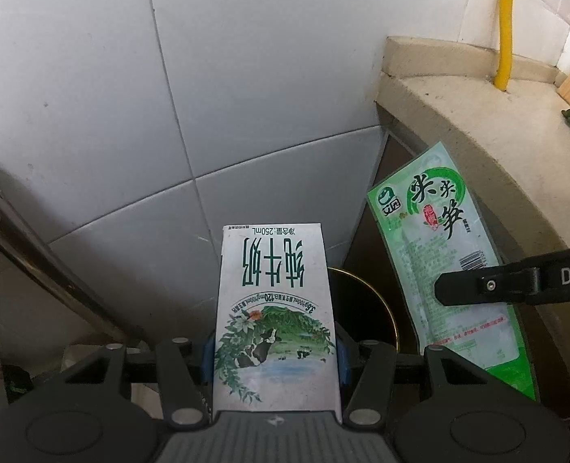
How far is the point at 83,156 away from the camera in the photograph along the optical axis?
7.69 inches

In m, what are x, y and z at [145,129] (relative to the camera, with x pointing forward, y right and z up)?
(0.210, -0.108, 0.082)

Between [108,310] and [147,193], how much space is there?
180 millimetres

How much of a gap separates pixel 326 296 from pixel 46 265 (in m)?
0.25

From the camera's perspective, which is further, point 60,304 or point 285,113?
point 60,304

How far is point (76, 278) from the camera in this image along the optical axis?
269 millimetres

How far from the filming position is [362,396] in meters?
0.07

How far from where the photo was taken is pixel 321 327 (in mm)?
119

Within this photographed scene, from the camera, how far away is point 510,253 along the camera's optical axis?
21.6 cm

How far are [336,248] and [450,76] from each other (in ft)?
1.11

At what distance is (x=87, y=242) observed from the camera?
10.12 inches

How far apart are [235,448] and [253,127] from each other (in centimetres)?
25.5

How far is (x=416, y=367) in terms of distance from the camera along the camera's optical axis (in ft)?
0.28

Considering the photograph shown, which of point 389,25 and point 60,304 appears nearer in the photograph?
point 389,25

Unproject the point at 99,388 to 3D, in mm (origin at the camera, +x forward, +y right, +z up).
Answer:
(59, -48, -39)

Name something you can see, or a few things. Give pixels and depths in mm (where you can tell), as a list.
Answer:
- bin [366,312]: 447 mm
- metal-framed cabinet [29,235]: 190 mm
- yellow pipe [504,32]
- wrapper [443,259]: 160 mm

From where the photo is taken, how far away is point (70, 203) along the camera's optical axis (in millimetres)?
217

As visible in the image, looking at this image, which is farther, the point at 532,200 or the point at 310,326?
the point at 532,200
